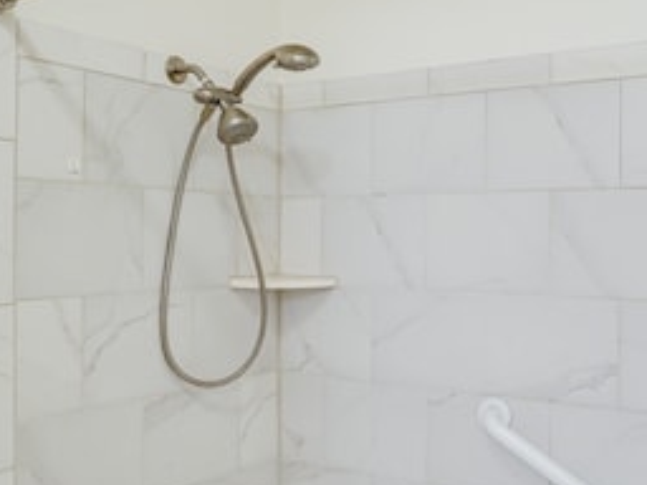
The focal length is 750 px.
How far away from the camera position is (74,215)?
1.44 m

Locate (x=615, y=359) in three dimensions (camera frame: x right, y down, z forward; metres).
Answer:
(0.58, 0.23, 1.43)

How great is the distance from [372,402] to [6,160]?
935 millimetres

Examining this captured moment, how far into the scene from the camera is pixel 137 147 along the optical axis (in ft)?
5.08

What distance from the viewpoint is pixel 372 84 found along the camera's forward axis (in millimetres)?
1769

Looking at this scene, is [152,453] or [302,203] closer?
[152,453]

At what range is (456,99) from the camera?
5.40 ft

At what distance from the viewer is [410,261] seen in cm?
170

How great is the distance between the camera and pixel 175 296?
163cm

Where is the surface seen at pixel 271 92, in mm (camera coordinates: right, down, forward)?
(-123, -376, 1893)

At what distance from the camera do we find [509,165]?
1.57 m

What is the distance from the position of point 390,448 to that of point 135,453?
566mm

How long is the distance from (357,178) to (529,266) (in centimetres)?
47

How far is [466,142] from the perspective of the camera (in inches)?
64.0

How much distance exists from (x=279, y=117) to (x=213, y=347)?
1.98 feet

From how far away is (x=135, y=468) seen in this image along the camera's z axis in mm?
1537

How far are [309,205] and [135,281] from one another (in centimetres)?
50

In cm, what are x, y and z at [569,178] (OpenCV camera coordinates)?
(51, -13, 149)

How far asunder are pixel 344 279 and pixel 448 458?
0.48 metres

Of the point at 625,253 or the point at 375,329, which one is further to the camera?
the point at 375,329
